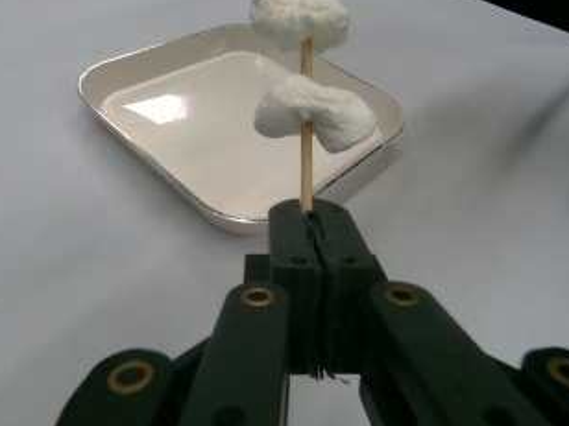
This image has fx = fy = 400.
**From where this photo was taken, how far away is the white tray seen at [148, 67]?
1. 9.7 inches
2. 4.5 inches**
1

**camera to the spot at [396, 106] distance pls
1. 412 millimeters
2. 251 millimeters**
2

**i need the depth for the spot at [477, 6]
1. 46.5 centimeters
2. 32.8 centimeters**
1

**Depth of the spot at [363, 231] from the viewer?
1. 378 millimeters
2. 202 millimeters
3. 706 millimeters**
2

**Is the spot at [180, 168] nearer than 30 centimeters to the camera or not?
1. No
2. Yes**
2

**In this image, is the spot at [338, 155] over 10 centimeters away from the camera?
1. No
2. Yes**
2

